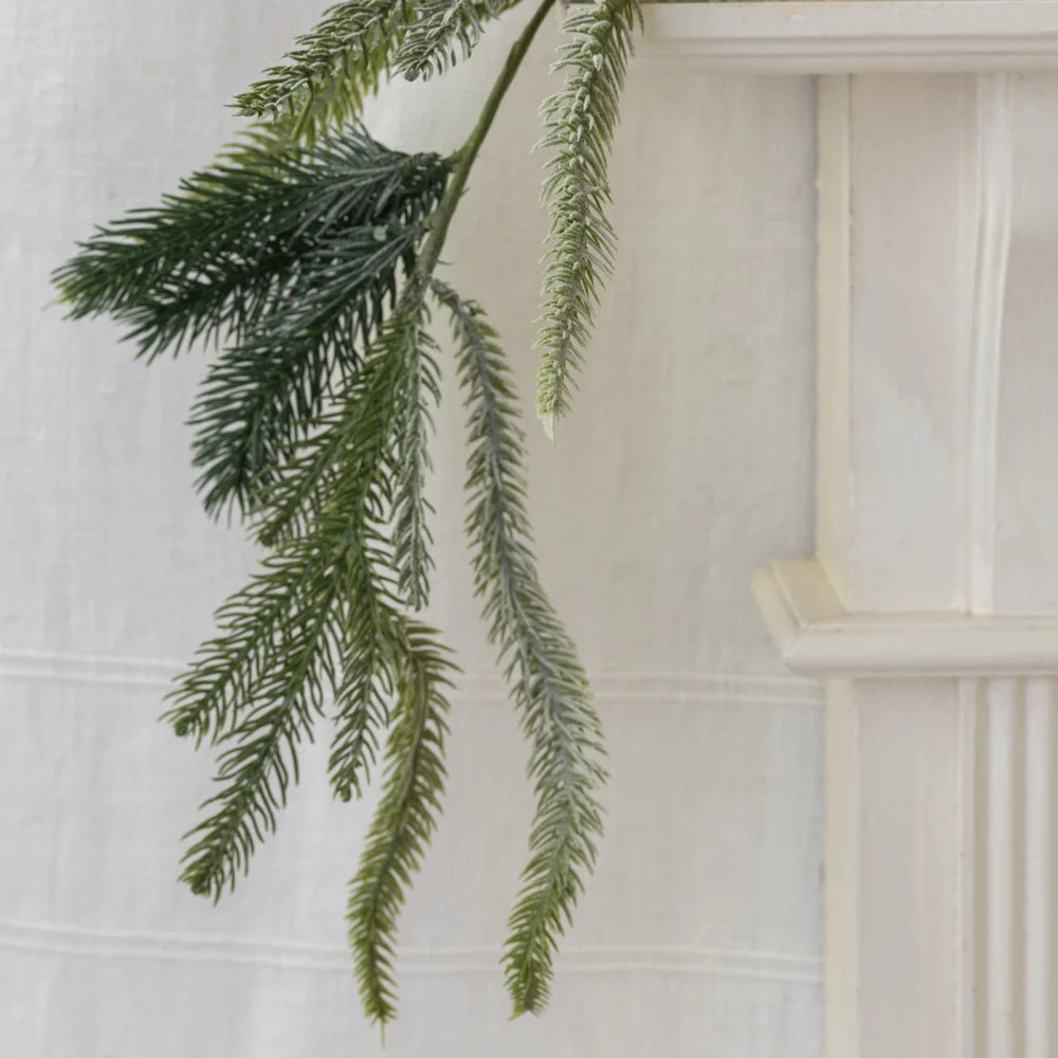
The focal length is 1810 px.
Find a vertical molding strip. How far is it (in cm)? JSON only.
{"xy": [986, 328], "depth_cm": 67.1}
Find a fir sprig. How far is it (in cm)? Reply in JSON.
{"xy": [528, 663], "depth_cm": 64.9}
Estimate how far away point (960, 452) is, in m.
0.69
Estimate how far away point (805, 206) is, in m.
0.76
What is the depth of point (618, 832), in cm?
78.2
